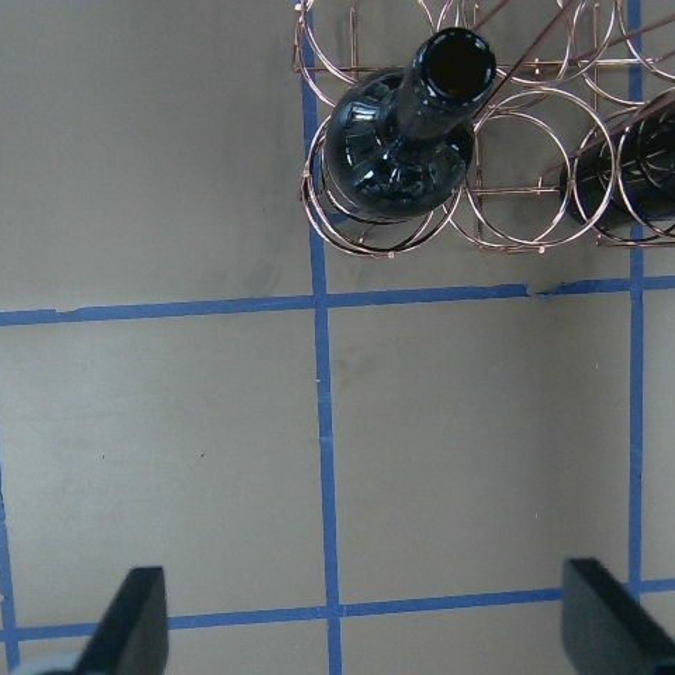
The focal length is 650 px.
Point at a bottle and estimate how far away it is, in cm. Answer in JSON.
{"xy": [400, 132], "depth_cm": 27.3}
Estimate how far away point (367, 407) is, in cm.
48.5
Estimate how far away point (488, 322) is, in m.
0.483
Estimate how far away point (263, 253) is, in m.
0.469
